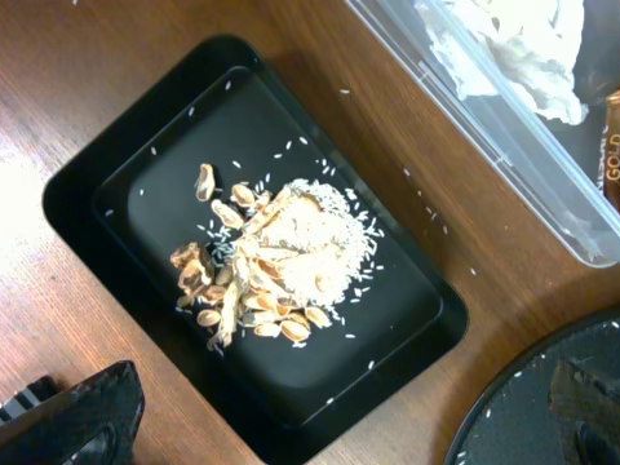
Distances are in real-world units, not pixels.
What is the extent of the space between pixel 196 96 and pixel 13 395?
0.288 metres

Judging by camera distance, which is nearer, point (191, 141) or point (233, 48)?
point (233, 48)

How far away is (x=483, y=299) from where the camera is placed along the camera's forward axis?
32.2 cm

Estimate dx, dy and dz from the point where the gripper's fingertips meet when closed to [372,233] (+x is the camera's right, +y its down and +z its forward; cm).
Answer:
(4.1, -3.3, 23.2)

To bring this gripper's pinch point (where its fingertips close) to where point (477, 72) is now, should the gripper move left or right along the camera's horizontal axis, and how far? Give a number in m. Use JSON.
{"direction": "right", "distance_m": 0.103}

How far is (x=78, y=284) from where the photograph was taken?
0.353m

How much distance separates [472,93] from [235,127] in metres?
0.178

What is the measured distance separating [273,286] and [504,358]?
195 millimetres

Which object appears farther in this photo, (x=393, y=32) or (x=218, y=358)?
(x=218, y=358)

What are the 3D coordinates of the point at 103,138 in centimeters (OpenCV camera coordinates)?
(-14.7, -6.7, 31.5)

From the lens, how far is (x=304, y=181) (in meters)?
0.329

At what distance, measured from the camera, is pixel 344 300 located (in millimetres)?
335

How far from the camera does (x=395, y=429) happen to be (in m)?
0.337

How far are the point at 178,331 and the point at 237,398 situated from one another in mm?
72

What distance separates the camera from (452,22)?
0.727ft

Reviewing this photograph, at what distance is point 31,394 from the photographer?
0.342 m

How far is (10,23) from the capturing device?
1.125 feet

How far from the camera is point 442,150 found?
1.039ft

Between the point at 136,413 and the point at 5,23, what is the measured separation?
372 millimetres

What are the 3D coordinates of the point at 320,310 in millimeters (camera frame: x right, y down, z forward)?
(9, 63, 337)

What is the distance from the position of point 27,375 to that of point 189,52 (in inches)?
11.41

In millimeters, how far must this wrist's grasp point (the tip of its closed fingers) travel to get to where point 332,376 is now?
261

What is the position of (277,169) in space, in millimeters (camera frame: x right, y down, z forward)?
(-25, -49, 331)

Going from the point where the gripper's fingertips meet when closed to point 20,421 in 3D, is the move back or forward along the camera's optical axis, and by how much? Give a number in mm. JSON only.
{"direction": "back", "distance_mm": 24}
